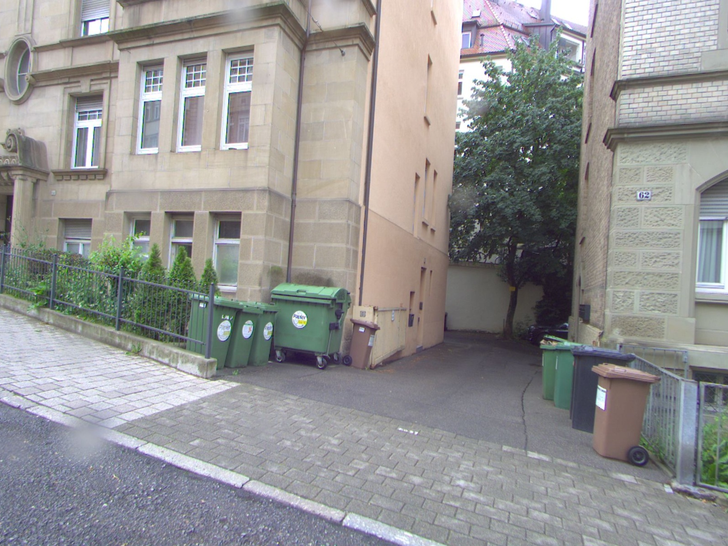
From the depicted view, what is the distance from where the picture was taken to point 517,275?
86.4ft

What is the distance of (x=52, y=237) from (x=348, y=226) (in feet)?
27.2

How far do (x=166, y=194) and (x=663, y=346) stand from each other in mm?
9377

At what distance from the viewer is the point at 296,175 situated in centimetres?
940

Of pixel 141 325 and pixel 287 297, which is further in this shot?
pixel 287 297

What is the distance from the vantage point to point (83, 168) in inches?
461

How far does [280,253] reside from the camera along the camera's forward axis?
899 cm

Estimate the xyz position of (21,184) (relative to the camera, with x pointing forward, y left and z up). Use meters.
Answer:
(11.32, 8.77, 2.19)

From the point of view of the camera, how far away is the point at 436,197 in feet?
57.2

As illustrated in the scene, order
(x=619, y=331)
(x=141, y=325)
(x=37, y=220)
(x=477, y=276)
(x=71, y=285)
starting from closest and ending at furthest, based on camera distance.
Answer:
(x=141, y=325), (x=619, y=331), (x=71, y=285), (x=37, y=220), (x=477, y=276)

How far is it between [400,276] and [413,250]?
152 cm

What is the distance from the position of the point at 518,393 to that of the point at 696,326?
3.03m

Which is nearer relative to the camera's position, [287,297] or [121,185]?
[287,297]

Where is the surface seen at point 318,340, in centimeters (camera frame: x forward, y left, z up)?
(796, 82, -115)

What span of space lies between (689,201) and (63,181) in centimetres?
1375

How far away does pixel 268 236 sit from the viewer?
847 centimetres

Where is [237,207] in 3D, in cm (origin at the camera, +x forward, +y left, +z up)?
(864, 245, 122)

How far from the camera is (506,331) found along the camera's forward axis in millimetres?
23167

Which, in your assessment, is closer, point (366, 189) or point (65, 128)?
point (366, 189)

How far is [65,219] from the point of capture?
455 inches

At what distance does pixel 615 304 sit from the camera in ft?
24.2

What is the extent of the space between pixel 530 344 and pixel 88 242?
65.8 feet

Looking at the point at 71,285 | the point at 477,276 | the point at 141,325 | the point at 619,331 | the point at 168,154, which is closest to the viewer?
the point at 141,325
